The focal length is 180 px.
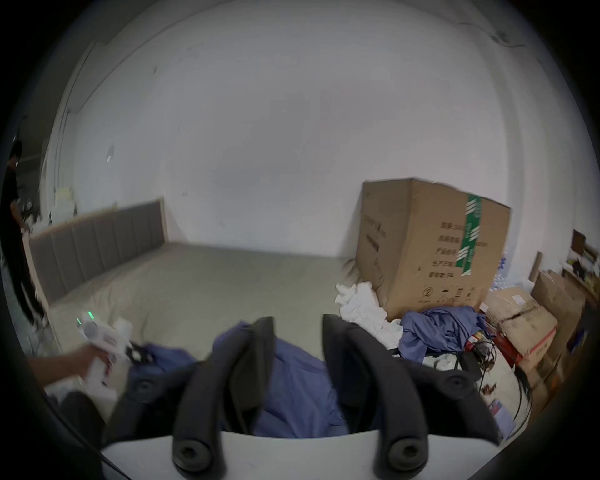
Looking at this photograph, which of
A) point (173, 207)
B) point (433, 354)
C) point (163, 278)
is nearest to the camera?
point (433, 354)

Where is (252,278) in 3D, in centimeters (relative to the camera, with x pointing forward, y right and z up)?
(81.7, -23.0, -18.0)

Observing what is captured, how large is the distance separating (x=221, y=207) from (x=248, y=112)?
673 mm

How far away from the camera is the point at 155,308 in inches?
19.77

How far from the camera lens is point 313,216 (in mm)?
1088

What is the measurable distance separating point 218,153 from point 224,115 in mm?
285

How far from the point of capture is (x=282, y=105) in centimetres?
90.2

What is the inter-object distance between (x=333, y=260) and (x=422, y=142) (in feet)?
3.203

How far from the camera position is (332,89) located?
83.6cm

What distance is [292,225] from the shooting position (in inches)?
44.10

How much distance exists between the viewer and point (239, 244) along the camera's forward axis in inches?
47.29

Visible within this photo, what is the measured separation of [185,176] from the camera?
110.0 centimetres

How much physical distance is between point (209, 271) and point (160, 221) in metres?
0.801

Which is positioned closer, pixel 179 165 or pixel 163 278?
pixel 163 278

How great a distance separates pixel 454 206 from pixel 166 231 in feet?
5.910

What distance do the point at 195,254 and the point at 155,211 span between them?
1.821 ft

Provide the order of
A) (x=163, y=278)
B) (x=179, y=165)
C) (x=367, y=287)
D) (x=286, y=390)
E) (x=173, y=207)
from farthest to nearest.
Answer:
(x=173, y=207)
(x=179, y=165)
(x=163, y=278)
(x=367, y=287)
(x=286, y=390)

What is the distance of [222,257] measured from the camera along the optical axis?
3.337 ft

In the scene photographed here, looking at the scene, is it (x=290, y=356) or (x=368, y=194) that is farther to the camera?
(x=368, y=194)

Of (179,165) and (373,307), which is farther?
(179,165)

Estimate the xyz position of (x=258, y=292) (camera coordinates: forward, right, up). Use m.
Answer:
(0.703, -0.171, -0.217)

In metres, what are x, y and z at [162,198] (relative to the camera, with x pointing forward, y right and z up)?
(1.150, -1.131, 0.344)

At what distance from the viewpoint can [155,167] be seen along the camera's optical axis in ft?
3.599
